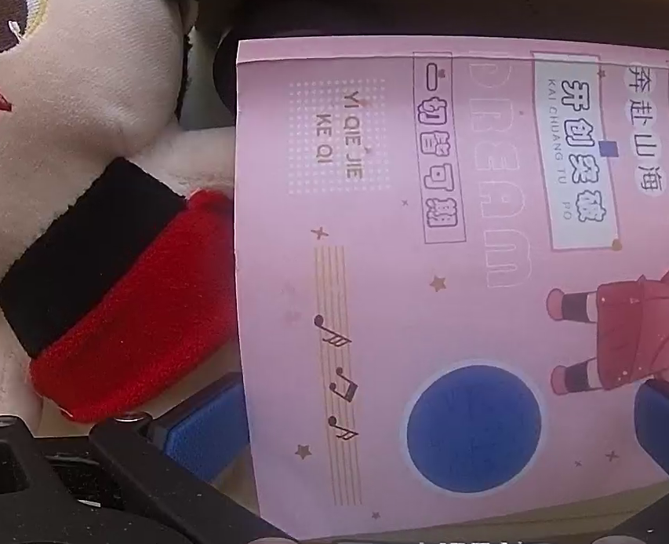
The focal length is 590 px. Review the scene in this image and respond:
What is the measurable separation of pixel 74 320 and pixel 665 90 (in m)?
0.168

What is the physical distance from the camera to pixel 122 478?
0.082m

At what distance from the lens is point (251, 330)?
136 mm

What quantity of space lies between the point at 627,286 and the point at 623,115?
0.149 feet

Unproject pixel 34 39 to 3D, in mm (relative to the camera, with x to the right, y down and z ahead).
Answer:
(-73, -52, 117)

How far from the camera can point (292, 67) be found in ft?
0.442

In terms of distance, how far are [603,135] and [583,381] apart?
0.211 ft

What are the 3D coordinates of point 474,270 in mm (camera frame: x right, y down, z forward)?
(33, 0, 138)

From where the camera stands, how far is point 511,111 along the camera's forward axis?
0.135 meters

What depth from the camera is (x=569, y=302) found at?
0.138 metres

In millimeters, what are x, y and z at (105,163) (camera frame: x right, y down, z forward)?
(-58, -26, 138)

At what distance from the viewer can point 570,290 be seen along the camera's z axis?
0.452 ft

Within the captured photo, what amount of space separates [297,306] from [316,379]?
17 mm

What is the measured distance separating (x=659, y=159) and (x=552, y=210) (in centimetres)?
3.5

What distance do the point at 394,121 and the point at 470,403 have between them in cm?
7.1

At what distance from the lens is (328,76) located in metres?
0.135

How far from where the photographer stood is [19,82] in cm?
11.8

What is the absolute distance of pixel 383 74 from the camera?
13.5 cm
